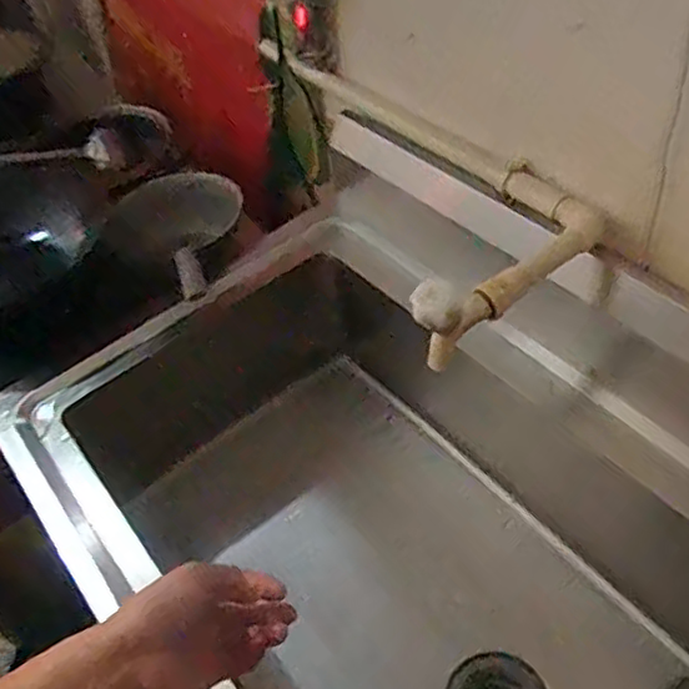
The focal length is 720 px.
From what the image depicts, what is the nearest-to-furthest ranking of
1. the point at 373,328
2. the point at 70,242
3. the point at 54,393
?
the point at 54,393 < the point at 70,242 < the point at 373,328

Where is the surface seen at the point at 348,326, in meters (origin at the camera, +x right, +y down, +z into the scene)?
(0.007, -0.028, 1.096)

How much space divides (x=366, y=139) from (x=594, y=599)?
720mm

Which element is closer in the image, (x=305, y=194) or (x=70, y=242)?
(x=70, y=242)

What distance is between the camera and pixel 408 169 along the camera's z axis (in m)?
1.154

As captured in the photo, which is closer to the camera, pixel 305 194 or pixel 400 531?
pixel 400 531

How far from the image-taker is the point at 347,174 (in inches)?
43.82

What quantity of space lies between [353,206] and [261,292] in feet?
0.810

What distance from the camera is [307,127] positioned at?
1.148 metres

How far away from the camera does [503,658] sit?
0.841 meters

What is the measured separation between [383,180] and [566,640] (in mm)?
720

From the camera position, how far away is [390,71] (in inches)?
49.12

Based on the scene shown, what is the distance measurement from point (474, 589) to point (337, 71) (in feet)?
2.578

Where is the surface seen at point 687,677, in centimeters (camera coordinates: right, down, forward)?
(38.1, 36.9, 79.5)

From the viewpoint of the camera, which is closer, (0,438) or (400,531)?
(0,438)

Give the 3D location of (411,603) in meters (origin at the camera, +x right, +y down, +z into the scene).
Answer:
(0.095, 0.369, 1.019)

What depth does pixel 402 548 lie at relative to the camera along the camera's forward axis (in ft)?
3.397

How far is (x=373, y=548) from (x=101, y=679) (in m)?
0.666

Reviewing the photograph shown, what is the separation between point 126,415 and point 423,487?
17.00 inches

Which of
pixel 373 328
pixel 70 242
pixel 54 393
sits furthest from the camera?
pixel 373 328

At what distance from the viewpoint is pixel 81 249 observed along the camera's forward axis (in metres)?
1.000

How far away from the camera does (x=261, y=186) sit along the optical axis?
3.881 ft

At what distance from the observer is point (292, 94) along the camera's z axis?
106.6 cm
